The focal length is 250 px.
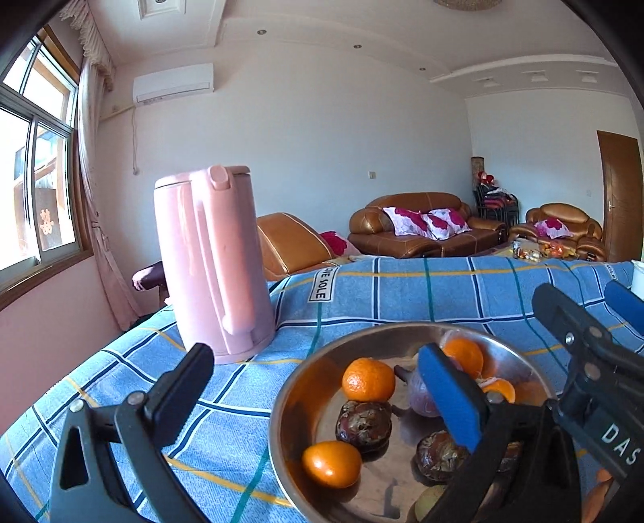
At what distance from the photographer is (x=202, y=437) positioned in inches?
6.50

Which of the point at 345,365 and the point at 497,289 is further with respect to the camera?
the point at 497,289

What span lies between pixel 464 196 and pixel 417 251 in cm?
254.4

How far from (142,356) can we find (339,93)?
10.055ft

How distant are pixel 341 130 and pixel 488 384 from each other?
2861 millimetres

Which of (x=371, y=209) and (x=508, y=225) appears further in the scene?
(x=508, y=225)

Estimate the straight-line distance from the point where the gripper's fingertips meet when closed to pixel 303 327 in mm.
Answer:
204

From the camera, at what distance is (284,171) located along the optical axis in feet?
7.54

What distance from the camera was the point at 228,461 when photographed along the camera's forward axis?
0.475ft

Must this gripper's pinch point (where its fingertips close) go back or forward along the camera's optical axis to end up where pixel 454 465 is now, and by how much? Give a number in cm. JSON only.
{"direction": "back", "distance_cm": 2.9}

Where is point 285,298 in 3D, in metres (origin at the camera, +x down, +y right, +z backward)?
(0.037, -0.047, -0.388)

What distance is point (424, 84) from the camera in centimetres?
272.8

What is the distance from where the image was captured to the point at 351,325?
1.020 feet

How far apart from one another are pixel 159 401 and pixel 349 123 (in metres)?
3.01

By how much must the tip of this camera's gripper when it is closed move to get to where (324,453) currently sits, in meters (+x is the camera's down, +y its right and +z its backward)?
(0.079, 0.006, 0.003)

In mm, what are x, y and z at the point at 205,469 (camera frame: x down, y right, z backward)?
(151, -86, -133)

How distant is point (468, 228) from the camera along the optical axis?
2.63 meters

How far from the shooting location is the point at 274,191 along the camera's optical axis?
230.6 centimetres

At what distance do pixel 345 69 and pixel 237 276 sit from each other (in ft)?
10.69

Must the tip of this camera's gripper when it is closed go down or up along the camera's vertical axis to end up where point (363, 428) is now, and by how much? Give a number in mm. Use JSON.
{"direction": "down", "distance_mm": 74}

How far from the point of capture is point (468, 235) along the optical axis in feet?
7.89

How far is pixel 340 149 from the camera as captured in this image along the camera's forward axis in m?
2.48

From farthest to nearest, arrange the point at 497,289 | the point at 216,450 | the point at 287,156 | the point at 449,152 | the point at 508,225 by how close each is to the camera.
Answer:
the point at 449,152, the point at 508,225, the point at 287,156, the point at 497,289, the point at 216,450

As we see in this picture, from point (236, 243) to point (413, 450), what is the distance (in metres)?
0.22

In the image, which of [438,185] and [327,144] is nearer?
[327,144]

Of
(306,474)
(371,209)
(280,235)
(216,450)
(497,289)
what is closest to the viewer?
(306,474)

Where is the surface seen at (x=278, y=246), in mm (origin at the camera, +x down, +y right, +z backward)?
(-146, -184, -1220)
